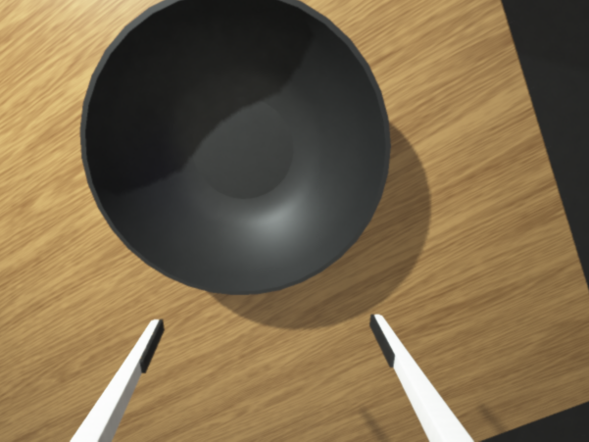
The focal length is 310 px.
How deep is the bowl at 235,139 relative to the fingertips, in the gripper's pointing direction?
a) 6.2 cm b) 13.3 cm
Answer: b
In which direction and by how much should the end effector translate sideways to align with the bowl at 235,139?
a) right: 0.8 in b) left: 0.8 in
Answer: b
